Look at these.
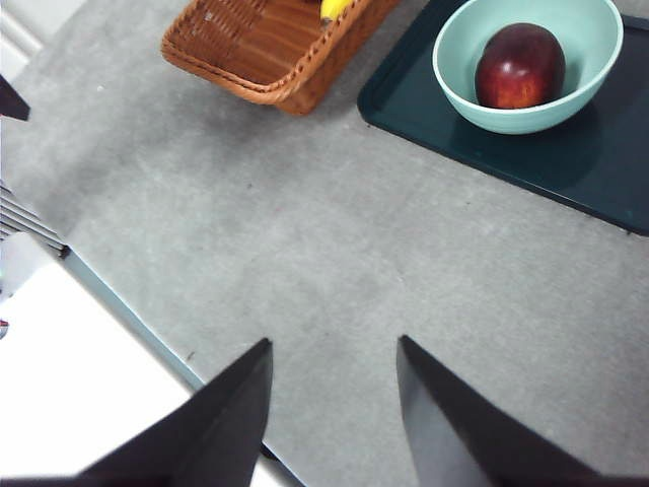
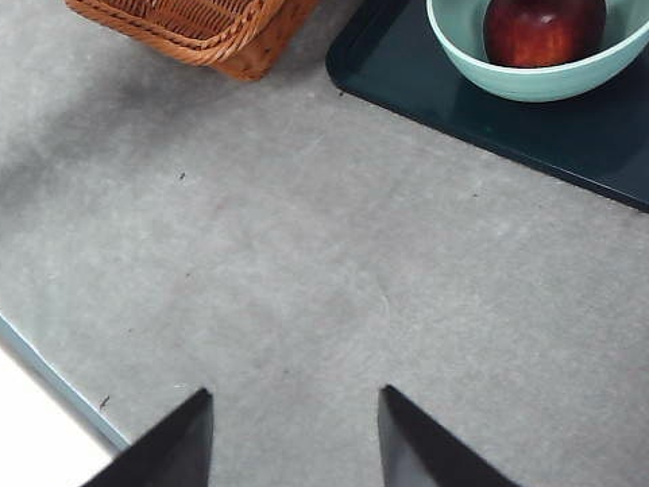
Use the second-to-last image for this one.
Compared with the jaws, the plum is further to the right in the image.
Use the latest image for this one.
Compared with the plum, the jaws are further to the left in the image.
